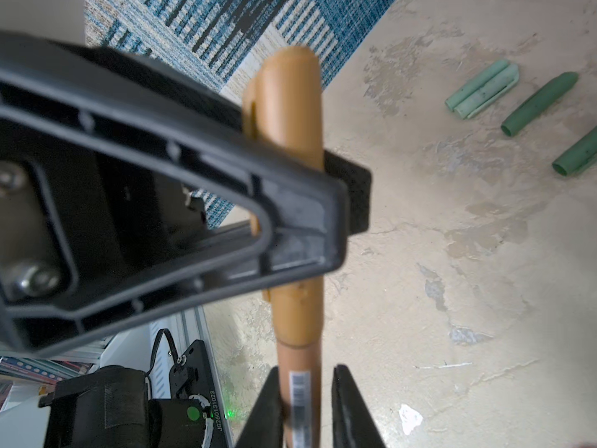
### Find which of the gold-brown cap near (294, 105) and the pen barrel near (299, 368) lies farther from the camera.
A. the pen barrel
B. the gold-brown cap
A. the pen barrel

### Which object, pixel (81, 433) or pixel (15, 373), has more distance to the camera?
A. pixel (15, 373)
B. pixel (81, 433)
A. pixel (15, 373)

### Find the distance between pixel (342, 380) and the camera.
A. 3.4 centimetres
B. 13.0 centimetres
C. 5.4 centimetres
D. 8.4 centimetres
D. 8.4 centimetres

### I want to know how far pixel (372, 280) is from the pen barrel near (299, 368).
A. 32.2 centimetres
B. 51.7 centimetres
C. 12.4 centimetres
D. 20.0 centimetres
D. 20.0 centimetres

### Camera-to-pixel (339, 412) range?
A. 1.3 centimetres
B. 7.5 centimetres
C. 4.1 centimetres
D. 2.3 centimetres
B. 7.5 centimetres

